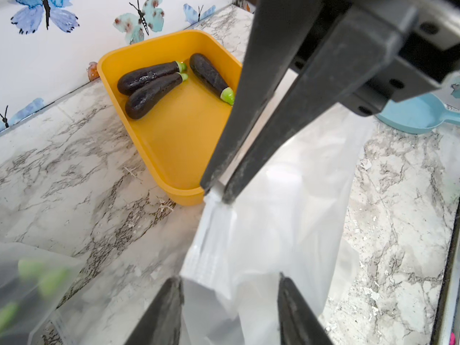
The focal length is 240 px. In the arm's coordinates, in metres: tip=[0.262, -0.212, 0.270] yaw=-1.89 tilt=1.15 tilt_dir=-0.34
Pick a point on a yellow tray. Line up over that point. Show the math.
Yellow tray: at (186, 138)
Where the gripper would land: (214, 336)
Error right in the picture ≈ -0.060 m
Error up in the picture ≈ 0.287 m
Picture right, in the arm's axes = (cos(yaw), sin(yaw)) = (cos(-1.89), sin(-1.89)) = (-0.314, -0.949)
Picture up, in the arm's axes = (-sin(yaw), cos(yaw)) = (0.949, -0.314)
Move = error right * picture right + error up * picture up = -0.060 * (-0.314, -0.949) + 0.287 * (0.949, -0.314) = (0.291, -0.033) m
Goal = tip + move = (0.262, -0.212) + (0.291, -0.033) = (0.553, -0.245) m
Distance to move = sqrt(0.291^2 + (-0.033)^2) = 0.293 m
Lined up to begin with (within 0.02 m)? 0.293 >= 0.02, so no
